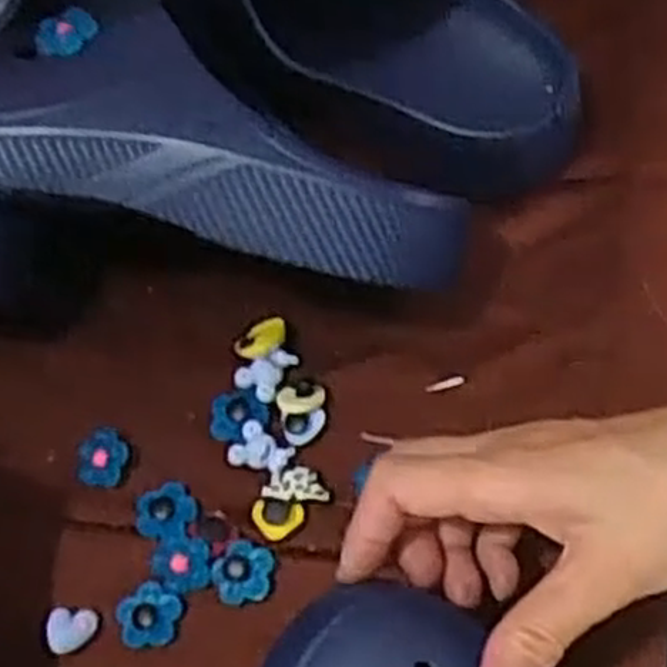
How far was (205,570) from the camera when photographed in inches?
17.49

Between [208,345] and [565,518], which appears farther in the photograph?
[208,345]

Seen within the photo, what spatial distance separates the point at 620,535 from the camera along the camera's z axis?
12.60 inches

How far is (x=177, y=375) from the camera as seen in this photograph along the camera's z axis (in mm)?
498

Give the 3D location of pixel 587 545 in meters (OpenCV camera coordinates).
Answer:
(0.078, 0.065, 0.322)

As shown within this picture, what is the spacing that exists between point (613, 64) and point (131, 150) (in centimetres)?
23.8

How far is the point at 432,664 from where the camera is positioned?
0.340 m

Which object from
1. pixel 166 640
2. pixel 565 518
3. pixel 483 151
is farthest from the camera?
pixel 483 151

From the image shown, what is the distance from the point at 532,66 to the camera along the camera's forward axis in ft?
1.682

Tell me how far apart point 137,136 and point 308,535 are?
17.4 cm

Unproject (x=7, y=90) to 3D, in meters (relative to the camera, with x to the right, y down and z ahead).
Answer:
(-0.127, -0.096, 0.443)

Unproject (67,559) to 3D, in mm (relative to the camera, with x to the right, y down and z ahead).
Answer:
(-110, 94, 463)

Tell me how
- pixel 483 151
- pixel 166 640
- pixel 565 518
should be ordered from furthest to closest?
pixel 483 151 > pixel 166 640 > pixel 565 518

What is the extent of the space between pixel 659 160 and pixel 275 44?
7.35 inches

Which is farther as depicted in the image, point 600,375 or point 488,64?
point 488,64

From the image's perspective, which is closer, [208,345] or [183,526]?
[183,526]

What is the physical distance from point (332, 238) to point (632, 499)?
0.161 meters

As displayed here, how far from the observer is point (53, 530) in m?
0.471

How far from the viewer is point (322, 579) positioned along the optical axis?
443 millimetres

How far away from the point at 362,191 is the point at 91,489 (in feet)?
0.587

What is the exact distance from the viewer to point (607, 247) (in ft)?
1.567

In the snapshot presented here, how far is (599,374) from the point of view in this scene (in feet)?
1.484
